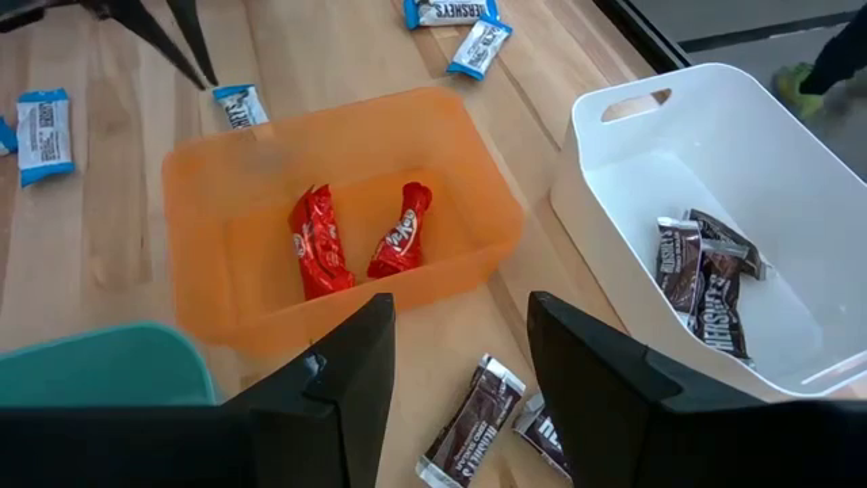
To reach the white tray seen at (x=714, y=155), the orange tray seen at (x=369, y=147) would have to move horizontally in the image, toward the right.
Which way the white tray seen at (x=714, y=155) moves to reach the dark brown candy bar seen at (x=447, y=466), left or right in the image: left.
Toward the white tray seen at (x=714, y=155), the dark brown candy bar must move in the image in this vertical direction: up.
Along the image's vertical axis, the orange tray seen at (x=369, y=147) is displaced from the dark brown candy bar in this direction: up.
